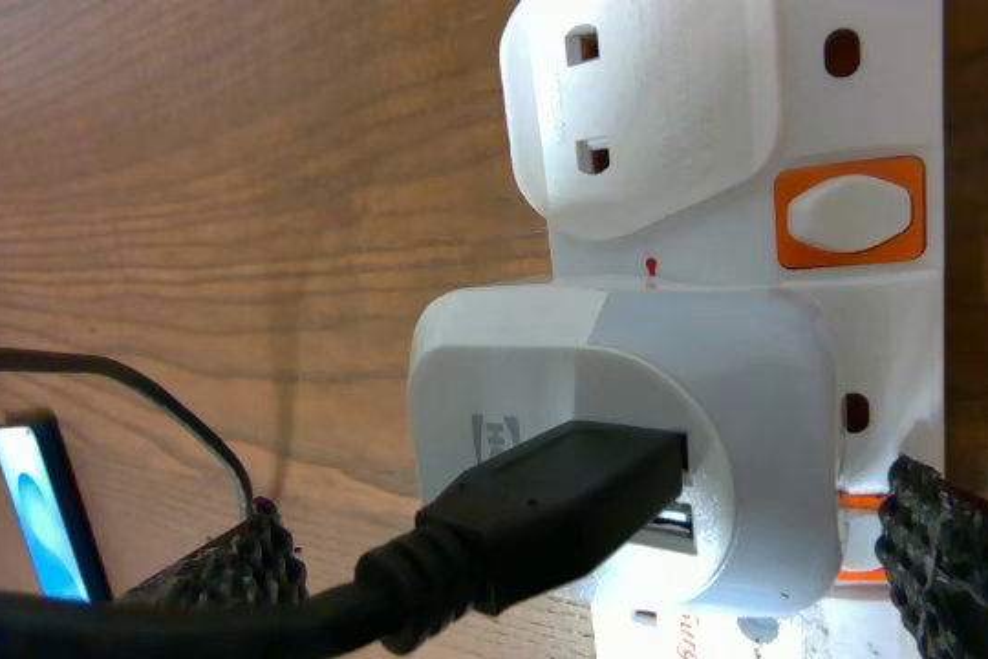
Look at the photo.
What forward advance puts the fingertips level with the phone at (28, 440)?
18.4 centimeters

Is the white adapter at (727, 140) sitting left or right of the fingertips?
Right

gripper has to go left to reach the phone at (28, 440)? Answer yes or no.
Yes

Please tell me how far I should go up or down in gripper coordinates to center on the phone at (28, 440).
Down by 11.3 centimeters

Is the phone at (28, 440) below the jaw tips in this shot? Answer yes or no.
No

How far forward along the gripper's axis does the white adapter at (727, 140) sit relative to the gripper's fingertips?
2.2 centimeters

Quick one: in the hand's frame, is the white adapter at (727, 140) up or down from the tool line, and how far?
Up by 5.9 centimeters

